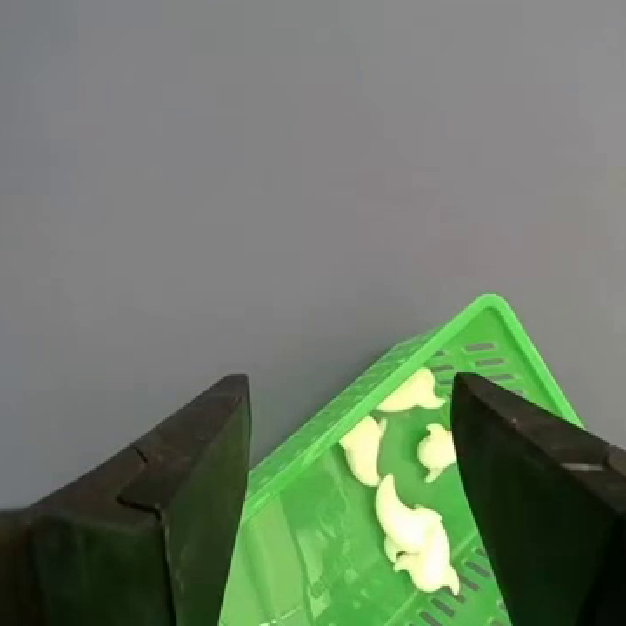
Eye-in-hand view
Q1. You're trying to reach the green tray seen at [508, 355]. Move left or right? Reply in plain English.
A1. Right, judging by the image.

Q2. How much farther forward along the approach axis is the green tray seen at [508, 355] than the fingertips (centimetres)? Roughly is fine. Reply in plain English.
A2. Around 8cm to go.

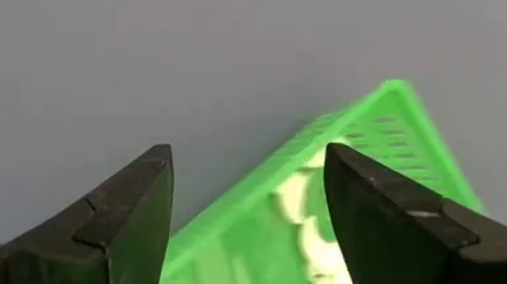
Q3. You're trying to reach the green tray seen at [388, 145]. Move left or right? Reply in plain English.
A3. Right, judging by the image.

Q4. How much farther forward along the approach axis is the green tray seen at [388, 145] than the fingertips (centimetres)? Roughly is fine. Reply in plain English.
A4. Around 9cm to go.

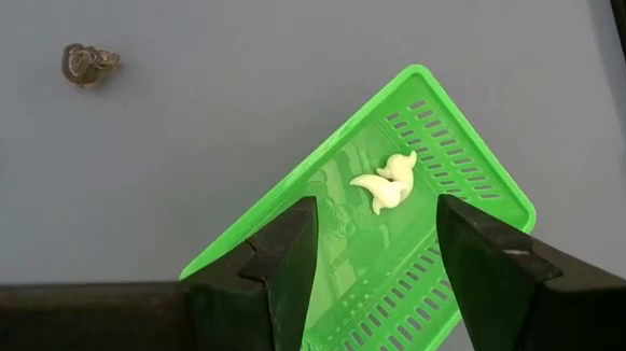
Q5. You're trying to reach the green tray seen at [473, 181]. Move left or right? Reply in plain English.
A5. Right, judging by the image.

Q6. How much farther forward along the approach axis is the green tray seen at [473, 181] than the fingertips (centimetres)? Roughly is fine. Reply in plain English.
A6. Around 9cm to go.

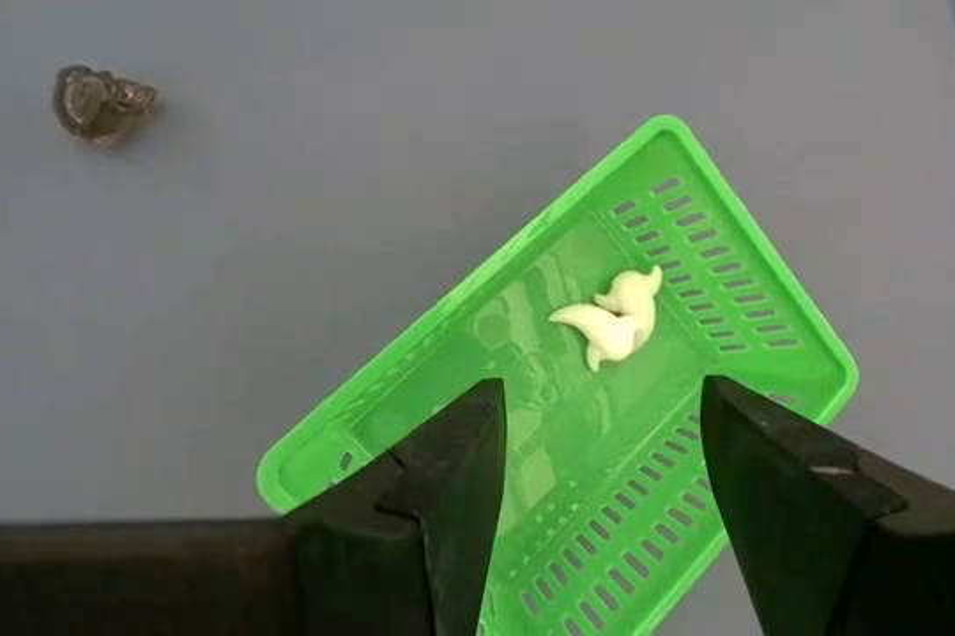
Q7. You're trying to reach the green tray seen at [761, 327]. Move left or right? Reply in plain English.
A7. Right, judging by the image.

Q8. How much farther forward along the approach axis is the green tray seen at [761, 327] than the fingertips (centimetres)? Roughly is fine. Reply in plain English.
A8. Around 9cm to go.

